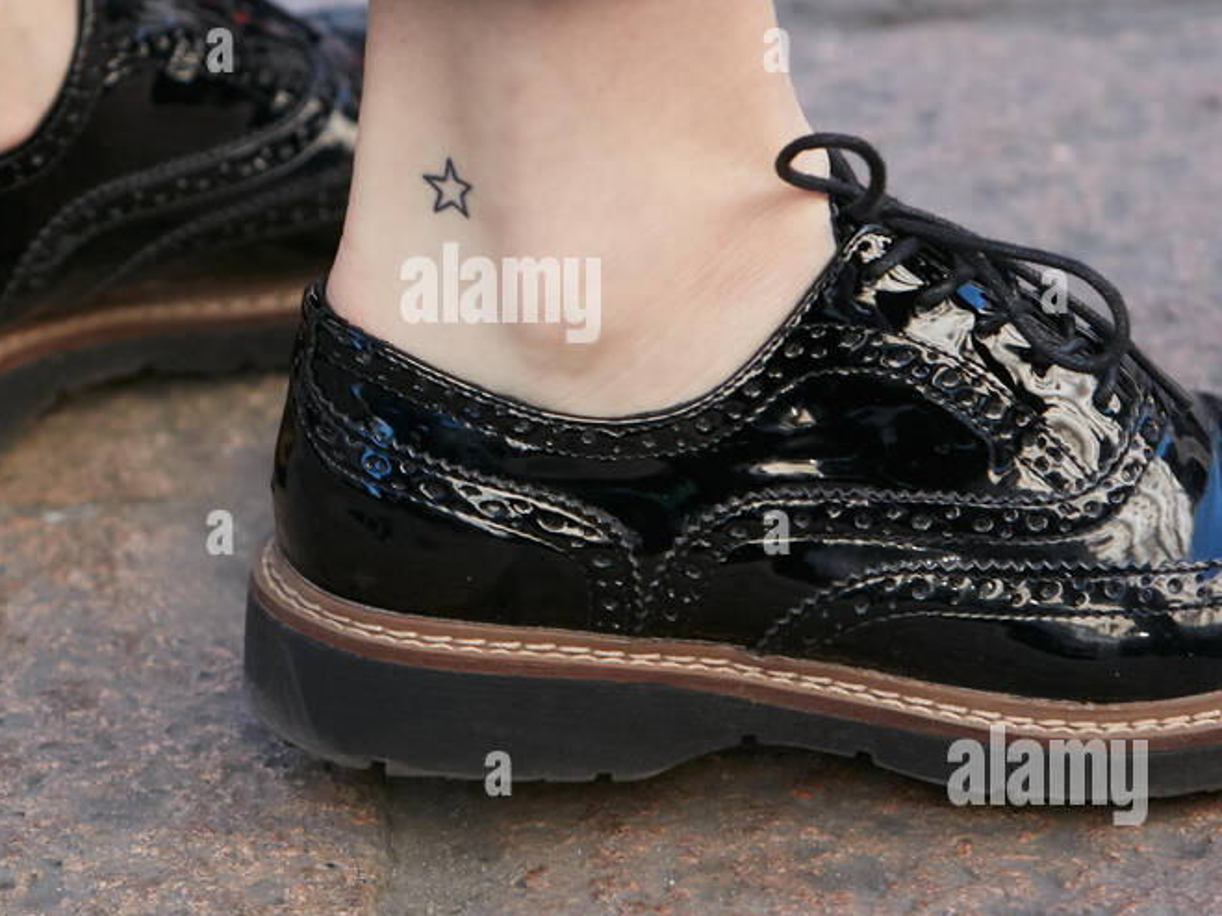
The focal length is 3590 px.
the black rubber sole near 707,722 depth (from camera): 74 cm.
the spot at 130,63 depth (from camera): 86 cm.
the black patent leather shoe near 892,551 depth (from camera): 73 cm.
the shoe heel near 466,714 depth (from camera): 74 cm.
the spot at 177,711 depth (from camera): 79 cm.
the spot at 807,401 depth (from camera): 72 cm.
